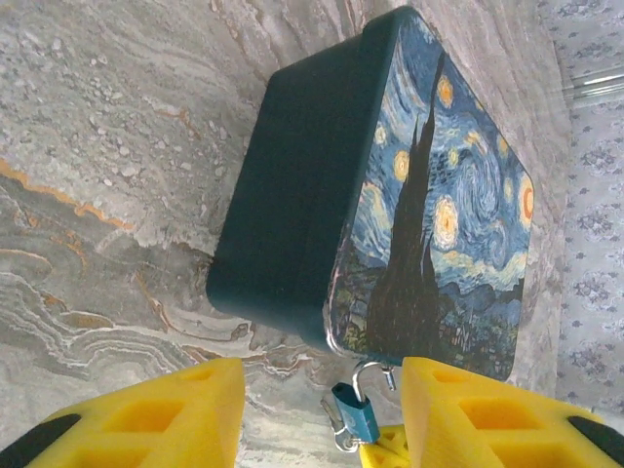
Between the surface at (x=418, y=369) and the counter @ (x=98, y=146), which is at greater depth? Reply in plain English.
I'd go with the counter @ (x=98, y=146).
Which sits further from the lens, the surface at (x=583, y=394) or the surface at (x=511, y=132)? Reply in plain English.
The surface at (x=583, y=394) is the more distant one.
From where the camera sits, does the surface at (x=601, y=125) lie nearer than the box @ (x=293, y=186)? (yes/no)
No.
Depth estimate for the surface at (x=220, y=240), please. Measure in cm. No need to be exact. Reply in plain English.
Depth: 17 cm.
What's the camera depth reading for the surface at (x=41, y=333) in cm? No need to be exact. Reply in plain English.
Around 12 cm.
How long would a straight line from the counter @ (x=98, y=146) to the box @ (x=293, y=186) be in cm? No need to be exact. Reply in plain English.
It comes to 7 cm.
